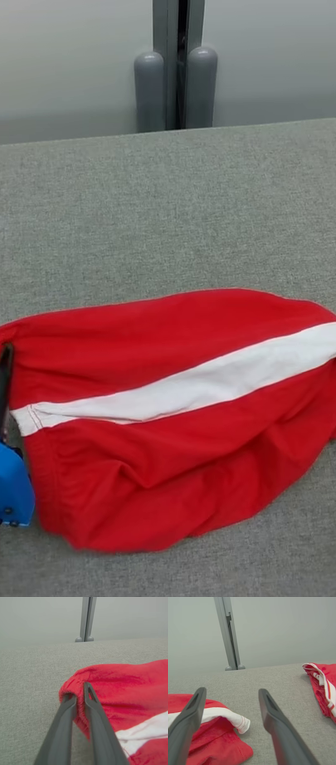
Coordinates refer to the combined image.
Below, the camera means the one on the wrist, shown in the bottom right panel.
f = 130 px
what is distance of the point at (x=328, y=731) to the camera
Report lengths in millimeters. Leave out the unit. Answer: 209
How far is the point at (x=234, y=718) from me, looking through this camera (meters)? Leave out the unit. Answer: 0.180
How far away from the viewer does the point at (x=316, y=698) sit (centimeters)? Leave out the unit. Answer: 27.0
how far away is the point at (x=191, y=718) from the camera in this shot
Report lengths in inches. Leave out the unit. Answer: 3.0
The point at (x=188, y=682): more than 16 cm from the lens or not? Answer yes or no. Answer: yes
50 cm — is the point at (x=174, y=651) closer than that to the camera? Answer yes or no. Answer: no
